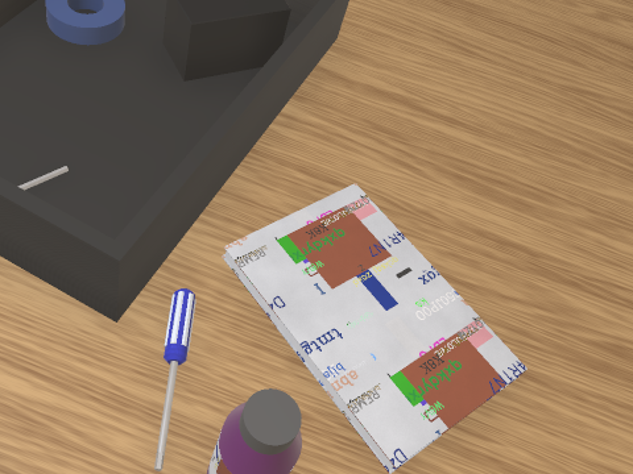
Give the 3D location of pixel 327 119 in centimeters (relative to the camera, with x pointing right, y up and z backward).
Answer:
(0.9, 10.5, -65.6)

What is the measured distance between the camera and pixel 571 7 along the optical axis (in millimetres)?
857

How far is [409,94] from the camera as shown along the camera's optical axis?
702mm

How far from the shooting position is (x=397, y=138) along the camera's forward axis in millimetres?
662

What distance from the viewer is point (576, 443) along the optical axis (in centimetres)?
52.3

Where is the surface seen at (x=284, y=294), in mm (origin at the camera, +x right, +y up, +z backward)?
(-23, -40, -521)

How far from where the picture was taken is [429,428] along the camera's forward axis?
1.600ft

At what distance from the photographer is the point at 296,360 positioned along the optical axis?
0.507 meters

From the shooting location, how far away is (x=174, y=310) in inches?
19.36

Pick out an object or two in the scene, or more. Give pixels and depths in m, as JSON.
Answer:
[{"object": "book", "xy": [373, 323], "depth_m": 0.525}, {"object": "screwdriver", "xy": [174, 356], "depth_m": 0.472}, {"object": "bottle", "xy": [255, 453], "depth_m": 0.376}]

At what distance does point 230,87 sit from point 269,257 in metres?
0.189

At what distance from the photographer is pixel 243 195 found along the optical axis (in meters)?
0.582
